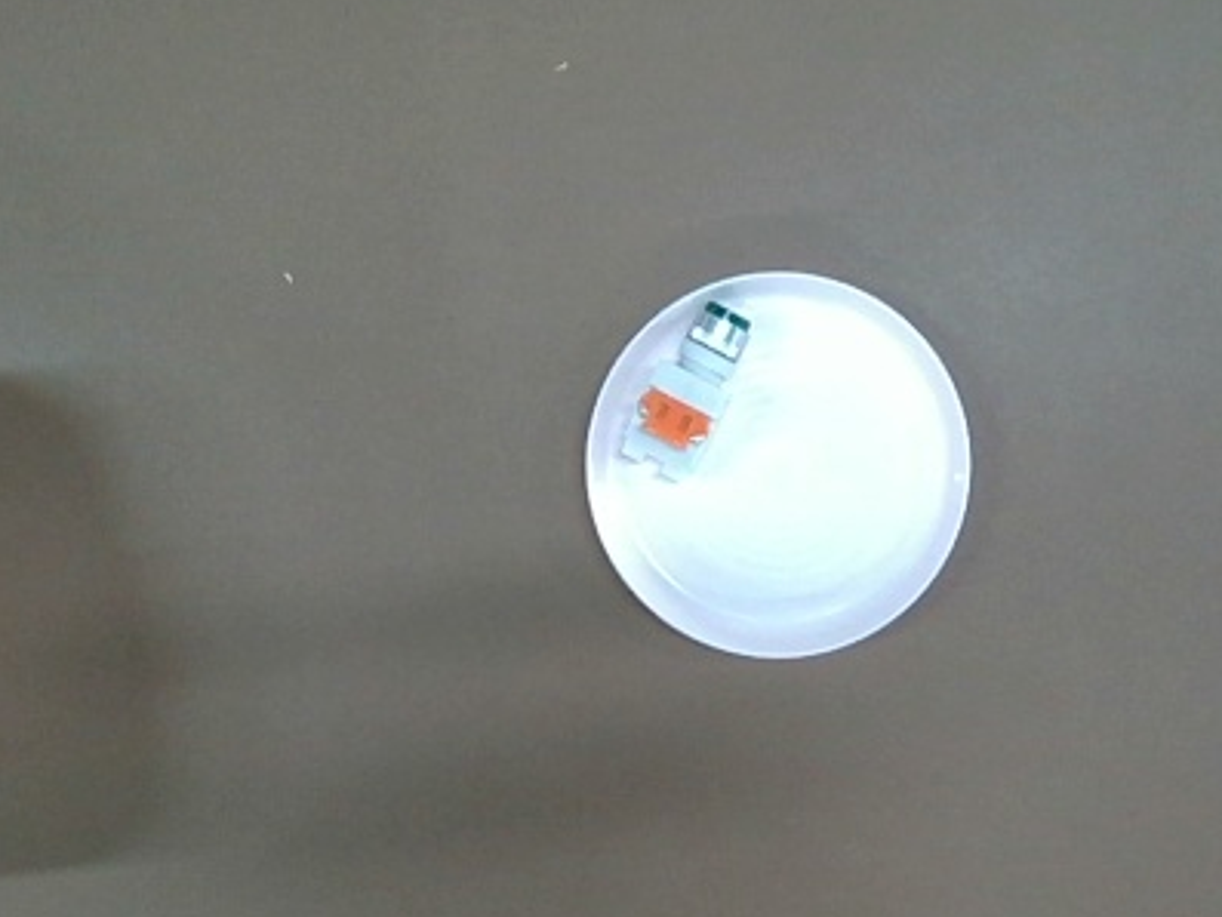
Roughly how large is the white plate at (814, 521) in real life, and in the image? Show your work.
True size: about 18.4 cm
Opposite edges: (586, 466), (968, 466)
Size in the image = 968 - 586 = 382 px
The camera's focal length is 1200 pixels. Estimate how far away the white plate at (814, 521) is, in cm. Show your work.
Distance = focal length * true size / size in the image = 1200 * 18.4 / 382 = 57.8 cm
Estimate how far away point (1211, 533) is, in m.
0.587
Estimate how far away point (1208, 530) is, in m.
0.587
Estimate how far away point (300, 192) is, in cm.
57.6
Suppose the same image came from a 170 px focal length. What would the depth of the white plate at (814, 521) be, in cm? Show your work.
Distance = focal length * true size / size in the image = 170 * 18.4 / 382 = 8.2 cm
